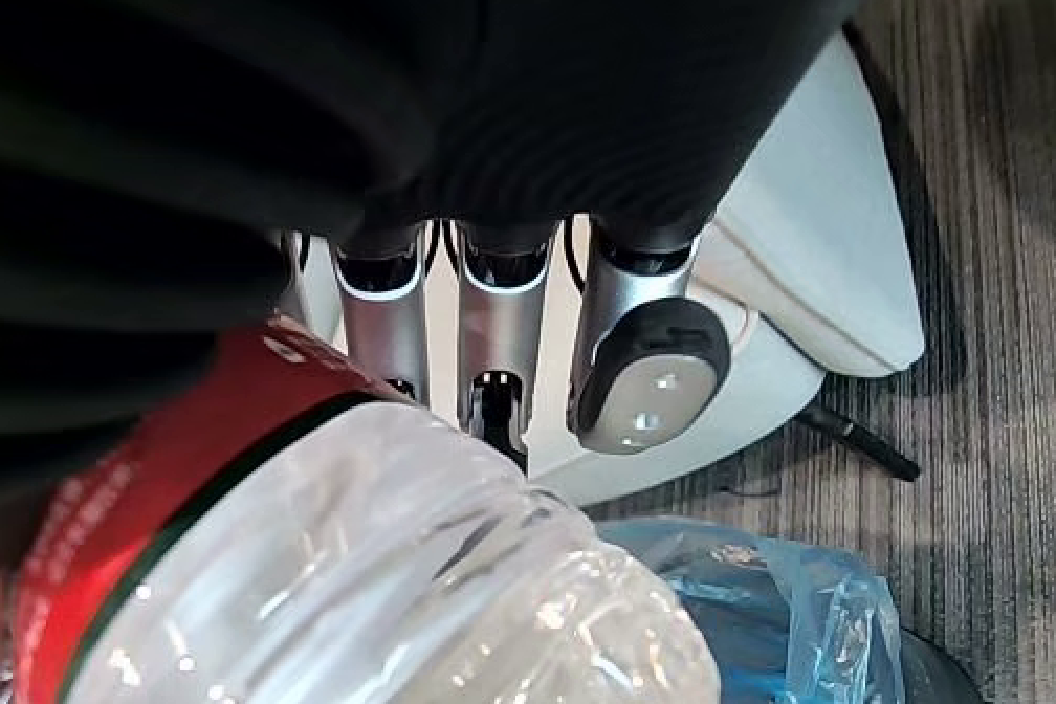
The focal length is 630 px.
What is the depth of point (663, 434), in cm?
13.0
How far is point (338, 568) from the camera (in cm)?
7.6
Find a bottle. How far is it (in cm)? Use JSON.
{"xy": [336, 671], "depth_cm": 7.2}
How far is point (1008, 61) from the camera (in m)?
0.617
